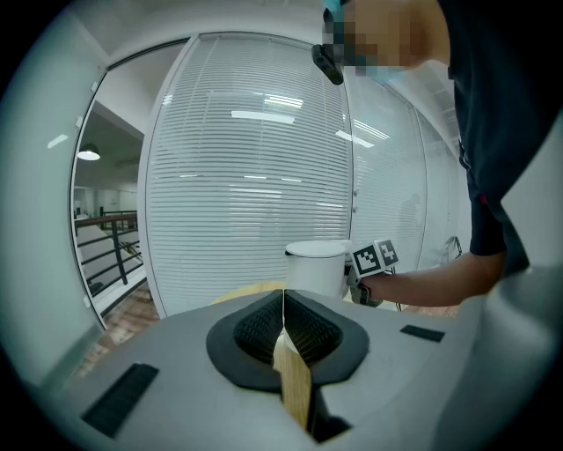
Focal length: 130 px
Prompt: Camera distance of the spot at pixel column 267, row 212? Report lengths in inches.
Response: 25.0 in

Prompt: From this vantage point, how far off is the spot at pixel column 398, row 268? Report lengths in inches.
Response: 37.2 in

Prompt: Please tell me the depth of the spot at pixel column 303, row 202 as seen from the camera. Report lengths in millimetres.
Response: 675 mm

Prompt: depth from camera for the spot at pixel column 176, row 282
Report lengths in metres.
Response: 0.549 m

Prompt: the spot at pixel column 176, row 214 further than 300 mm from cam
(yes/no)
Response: Yes

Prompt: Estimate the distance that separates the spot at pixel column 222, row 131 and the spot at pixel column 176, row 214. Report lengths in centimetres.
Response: 45.2 cm

